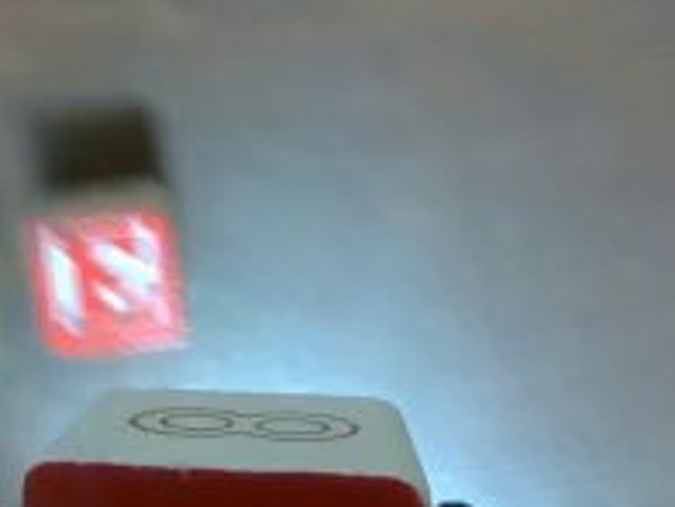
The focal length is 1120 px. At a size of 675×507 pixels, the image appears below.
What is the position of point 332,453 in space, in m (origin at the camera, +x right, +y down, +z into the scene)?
(-0.001, 0.015, 0.088)

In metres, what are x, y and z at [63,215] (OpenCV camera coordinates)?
(-0.060, -0.008, 0.238)

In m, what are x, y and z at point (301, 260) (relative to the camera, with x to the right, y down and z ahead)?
(-0.010, 0.001, 0.277)

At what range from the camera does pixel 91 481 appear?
0.081 metres

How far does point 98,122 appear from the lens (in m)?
0.261

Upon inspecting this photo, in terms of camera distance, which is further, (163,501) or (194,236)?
(194,236)

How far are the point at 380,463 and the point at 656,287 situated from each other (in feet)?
0.713

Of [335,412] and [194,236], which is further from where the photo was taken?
[194,236]

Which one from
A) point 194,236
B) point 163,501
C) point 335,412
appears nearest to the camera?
point 163,501

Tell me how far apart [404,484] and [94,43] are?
19.5 cm

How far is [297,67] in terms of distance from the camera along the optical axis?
0.264m

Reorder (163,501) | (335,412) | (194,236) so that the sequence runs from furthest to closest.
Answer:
1. (194,236)
2. (335,412)
3. (163,501)

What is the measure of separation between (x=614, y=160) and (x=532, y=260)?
0.103 feet

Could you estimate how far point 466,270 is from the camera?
0.929 ft

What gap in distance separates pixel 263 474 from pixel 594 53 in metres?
0.212

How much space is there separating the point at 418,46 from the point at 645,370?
102mm

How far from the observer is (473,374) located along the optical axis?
29.1 centimetres

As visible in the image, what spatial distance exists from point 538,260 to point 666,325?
1.48 inches

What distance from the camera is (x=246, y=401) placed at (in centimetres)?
10.6

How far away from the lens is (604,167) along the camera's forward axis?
281 mm

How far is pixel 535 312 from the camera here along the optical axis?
0.288 m

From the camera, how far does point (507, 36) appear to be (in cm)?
26.9

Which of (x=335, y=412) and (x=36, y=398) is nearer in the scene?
(x=335, y=412)
